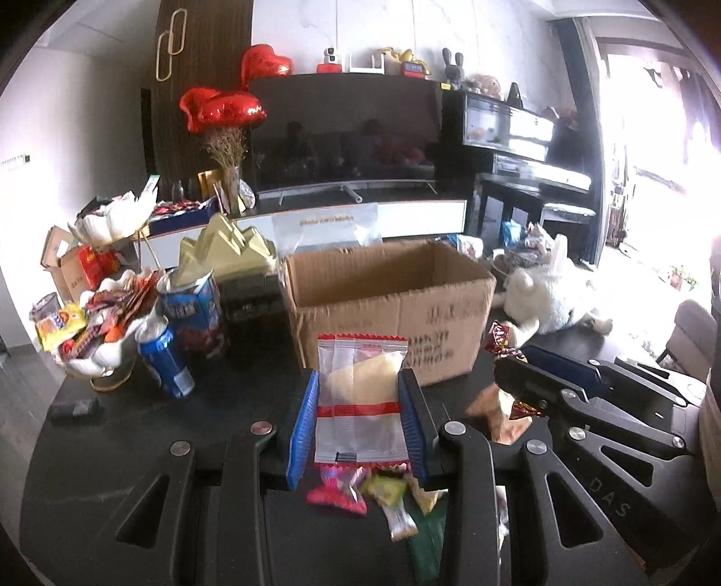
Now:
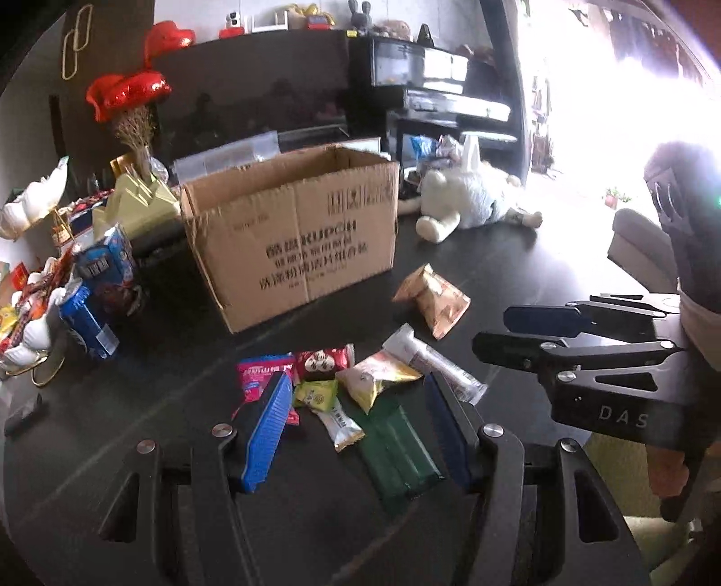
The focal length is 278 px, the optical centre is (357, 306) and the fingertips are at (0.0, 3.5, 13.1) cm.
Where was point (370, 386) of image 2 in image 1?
[433, 495]
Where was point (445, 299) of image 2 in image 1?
[512, 420]
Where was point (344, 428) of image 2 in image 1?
[402, 523]
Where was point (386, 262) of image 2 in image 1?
[466, 366]
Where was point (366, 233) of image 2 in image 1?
[455, 342]
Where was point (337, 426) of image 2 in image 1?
[397, 519]
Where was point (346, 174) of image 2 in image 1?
[448, 289]
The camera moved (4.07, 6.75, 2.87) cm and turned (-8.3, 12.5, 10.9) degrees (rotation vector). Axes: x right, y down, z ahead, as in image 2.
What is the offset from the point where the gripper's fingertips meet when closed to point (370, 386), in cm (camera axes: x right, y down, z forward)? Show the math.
Same point in image 1: (433, 495)
Lens distortion: too large to triangulate
Depth by eye ~ 22.0 cm
Right of the camera ~ 1.1 cm
Down from the camera ~ 6.6 cm
From the fingertips = (right, down, depth) - fingertips = (1.1, 6.6, 22.0) - (0.0, 3.5, 13.1) = (1.1, 3.1, 8.9) cm
Between the fingers? no
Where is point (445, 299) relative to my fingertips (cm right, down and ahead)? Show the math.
Same point in image 1: (512, 420)
Lens distortion: too large to triangulate
Depth by eye ~ 29.2 cm
Right of the camera ~ 9.7 cm
Down from the camera ~ -0.8 cm
From the fingertips = (right, down, depth) - fingertips = (9.7, -0.8, 29.2) - (0.0, 3.5, 13.1) = (9.7, -4.3, 16.1) cm
Between the fingers? no
